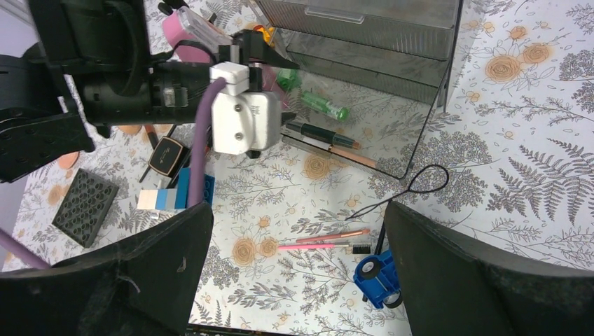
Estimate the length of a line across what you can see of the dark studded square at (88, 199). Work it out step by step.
Physical size ~ 12.9 cm
Endpoints: (70, 237), (99, 177)
Size in the image = sqrt((99 - 70)**2 + (237 - 177)**2) = 67 px
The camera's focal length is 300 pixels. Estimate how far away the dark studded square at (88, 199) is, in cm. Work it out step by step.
Distance from the camera = focal length * physical size / size in the image = 300 * 12.9 / 67 = 57.8 cm
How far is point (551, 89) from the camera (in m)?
0.370
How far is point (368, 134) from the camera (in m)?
0.440
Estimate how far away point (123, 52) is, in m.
0.223
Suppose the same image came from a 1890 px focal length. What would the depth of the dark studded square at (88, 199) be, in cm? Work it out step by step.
Distance from the camera = focal length * physical size / size in the image = 1890 * 12.9 / 67 = 363.9 cm
